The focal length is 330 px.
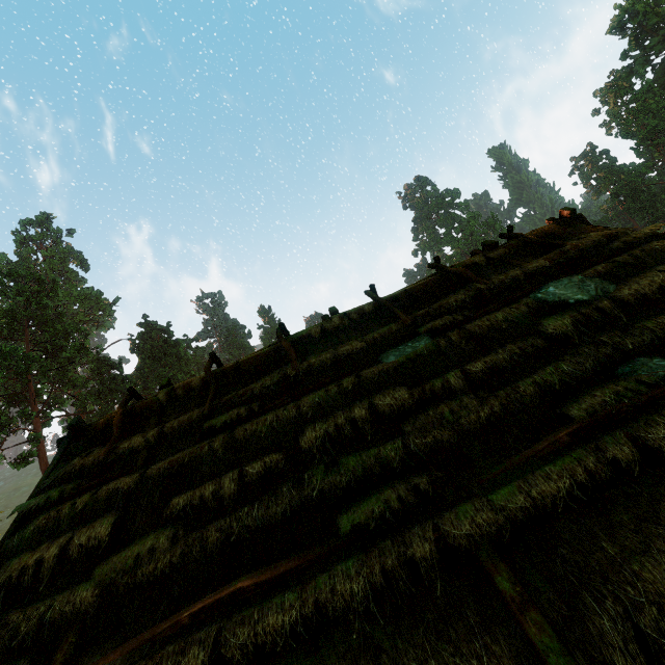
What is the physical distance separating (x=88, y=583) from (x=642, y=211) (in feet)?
279

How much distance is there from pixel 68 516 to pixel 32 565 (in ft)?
2.33

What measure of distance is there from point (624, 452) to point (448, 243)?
75570 millimetres

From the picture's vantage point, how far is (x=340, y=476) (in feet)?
12.6

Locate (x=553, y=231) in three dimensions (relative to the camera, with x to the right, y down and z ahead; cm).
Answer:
(498, -229, 750)

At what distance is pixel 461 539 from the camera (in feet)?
9.61

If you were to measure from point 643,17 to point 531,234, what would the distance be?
3720 inches

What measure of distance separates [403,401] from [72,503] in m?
5.14

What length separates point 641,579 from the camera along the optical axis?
230cm

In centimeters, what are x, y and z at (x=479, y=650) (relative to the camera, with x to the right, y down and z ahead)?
(100, 217, 227)

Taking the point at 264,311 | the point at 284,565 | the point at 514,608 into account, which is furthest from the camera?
the point at 264,311

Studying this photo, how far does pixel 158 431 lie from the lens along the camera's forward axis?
5984mm

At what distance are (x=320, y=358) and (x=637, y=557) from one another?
182 inches

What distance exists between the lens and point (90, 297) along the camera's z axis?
49.3 m

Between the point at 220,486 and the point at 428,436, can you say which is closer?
the point at 428,436

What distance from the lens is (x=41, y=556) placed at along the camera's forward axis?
14.0ft

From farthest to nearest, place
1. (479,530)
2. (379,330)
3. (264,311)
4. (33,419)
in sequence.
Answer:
(264,311) > (33,419) > (379,330) > (479,530)

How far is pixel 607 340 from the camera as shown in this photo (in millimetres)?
4074

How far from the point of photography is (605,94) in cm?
6181

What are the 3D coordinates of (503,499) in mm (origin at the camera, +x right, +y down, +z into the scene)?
(1516, 1479, 2949)

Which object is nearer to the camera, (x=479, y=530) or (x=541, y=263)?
(x=479, y=530)

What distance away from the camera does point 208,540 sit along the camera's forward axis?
3.67 meters

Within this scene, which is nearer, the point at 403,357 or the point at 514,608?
the point at 514,608
